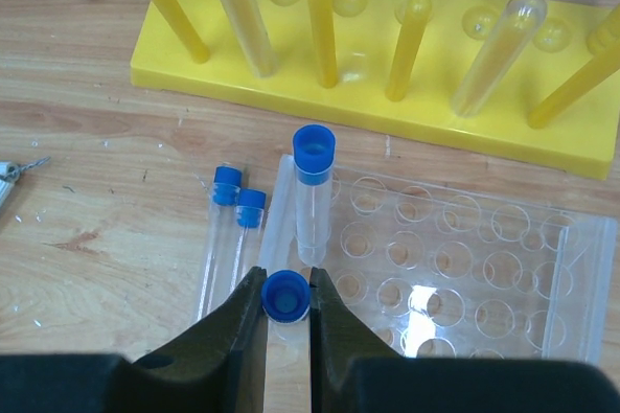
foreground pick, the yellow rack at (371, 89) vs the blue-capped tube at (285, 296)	the blue-capped tube
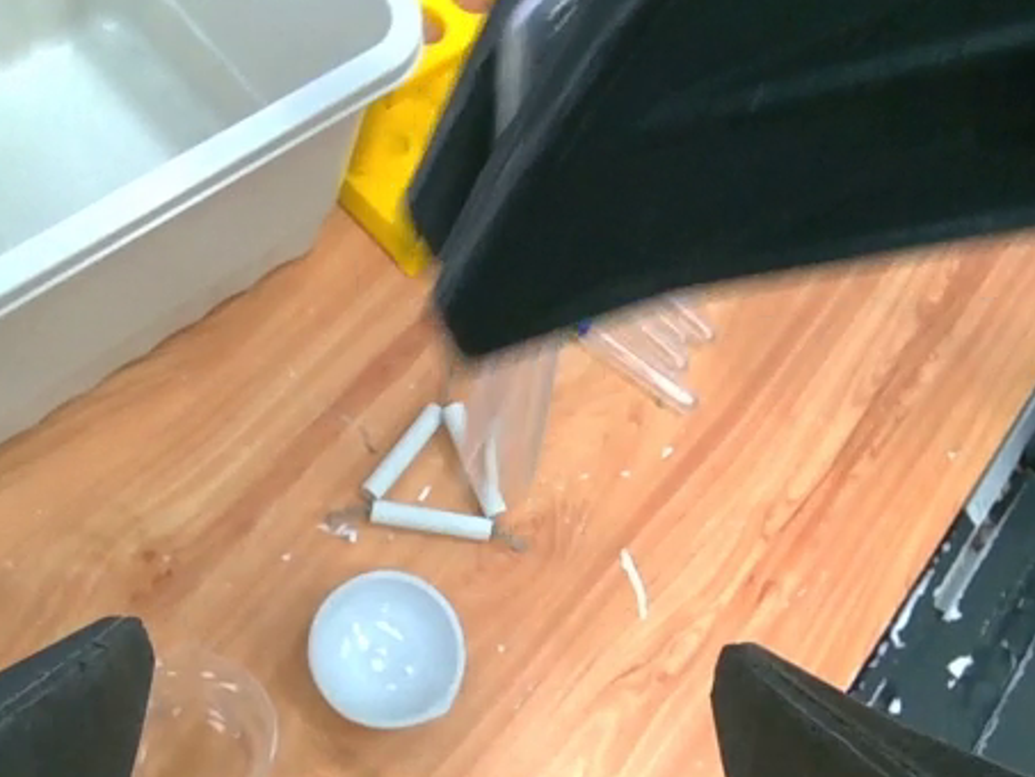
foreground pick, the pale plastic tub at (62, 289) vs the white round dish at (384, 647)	the pale plastic tub
